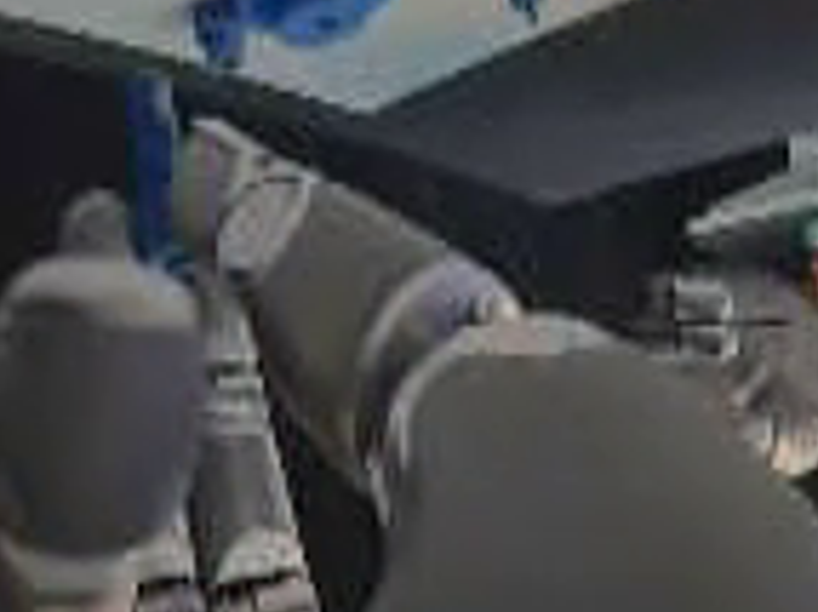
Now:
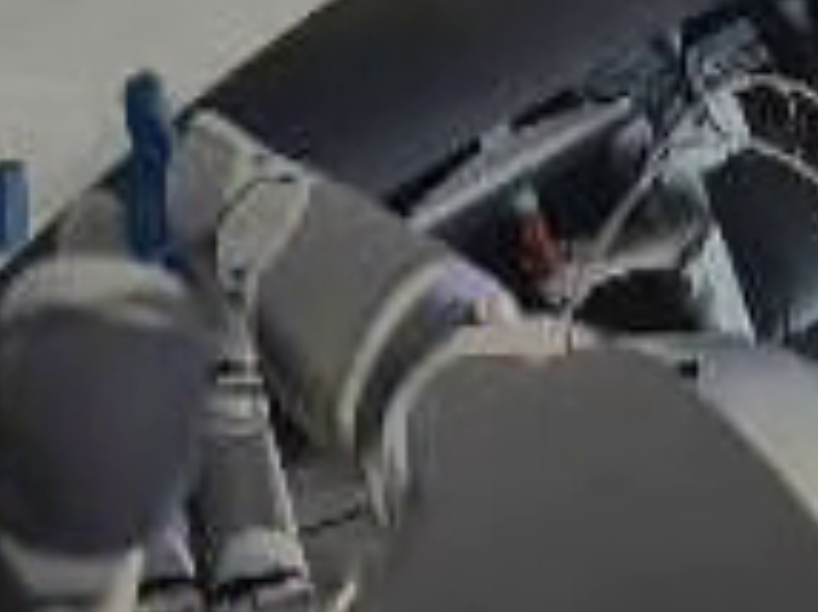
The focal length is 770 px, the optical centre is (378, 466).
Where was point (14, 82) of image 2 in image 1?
out of view
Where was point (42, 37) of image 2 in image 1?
out of view
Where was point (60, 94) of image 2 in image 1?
out of view
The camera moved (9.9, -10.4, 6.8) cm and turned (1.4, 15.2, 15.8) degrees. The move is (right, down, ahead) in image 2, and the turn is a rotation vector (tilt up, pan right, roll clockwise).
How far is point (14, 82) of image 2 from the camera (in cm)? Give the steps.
Match in image 1: out of view, so can't triangulate
Estimated depth ≈ 17.3 cm
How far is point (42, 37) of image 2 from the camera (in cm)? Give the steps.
Match in image 1: out of view, so can't triangulate
Estimated depth ≈ 16.2 cm
